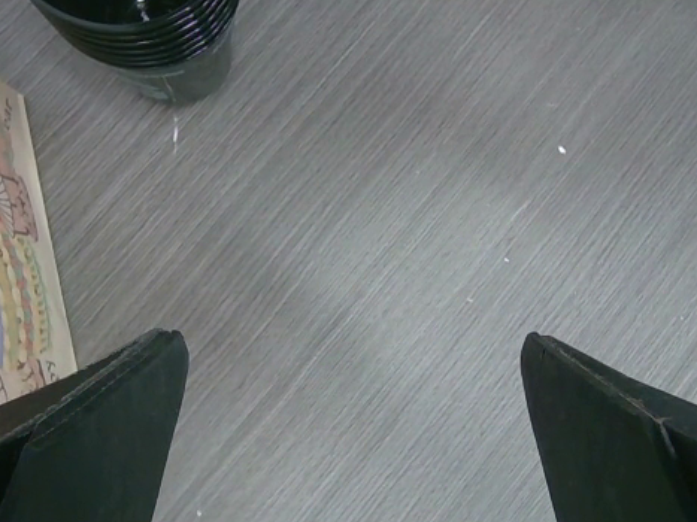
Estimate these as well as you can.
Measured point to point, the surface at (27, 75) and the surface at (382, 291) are 243 millimetres apart.
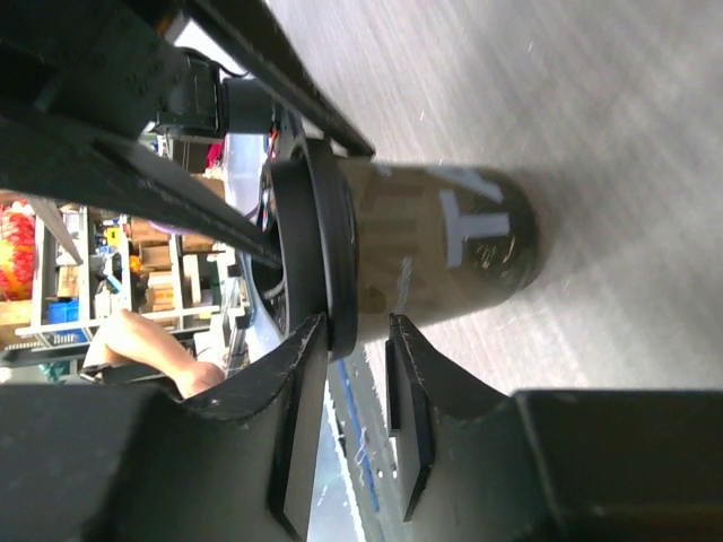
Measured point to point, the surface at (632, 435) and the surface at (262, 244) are 147 millimetres apart.
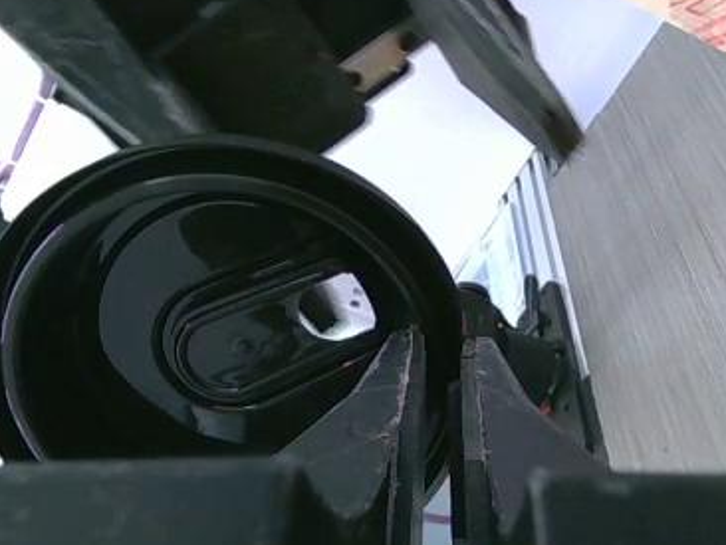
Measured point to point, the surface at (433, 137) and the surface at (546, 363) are 343 millimetres apart.
